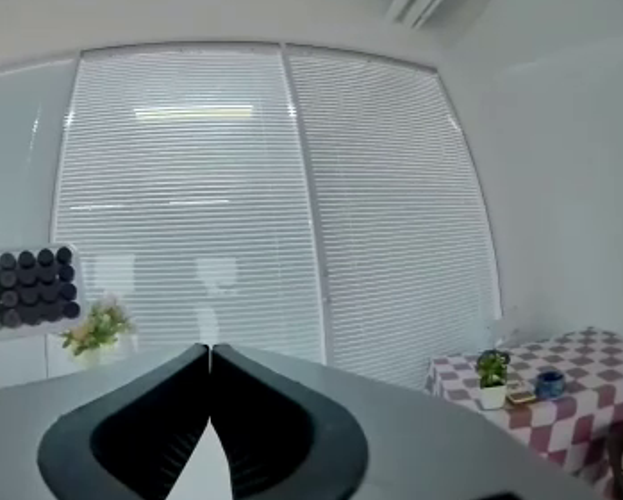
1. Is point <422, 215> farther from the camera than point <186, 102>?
yes
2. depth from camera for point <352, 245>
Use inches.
Maybe 45.1in.
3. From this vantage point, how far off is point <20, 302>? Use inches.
Maybe 6.4in.
